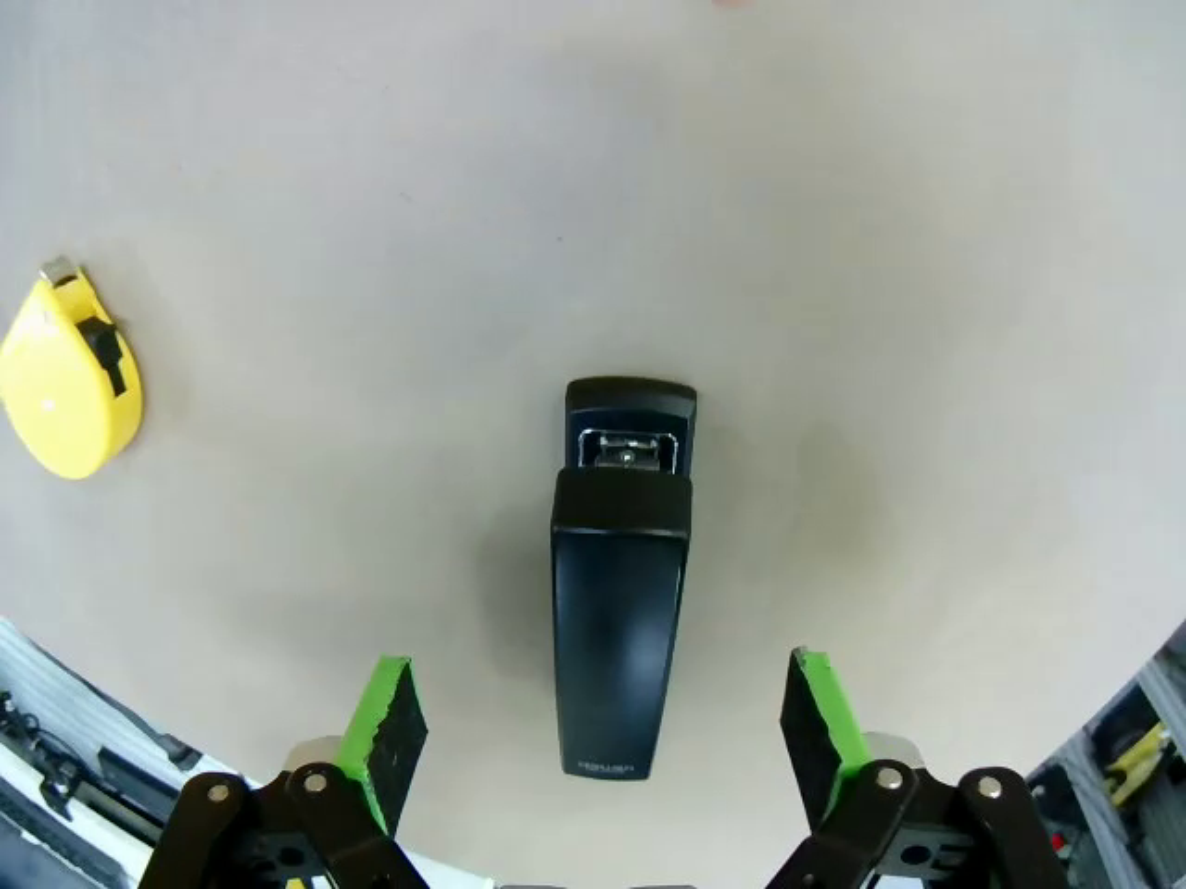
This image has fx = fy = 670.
[INFO] object width the stapler: 3 cm
[INFO] the stapler depth (from camera): 13 cm
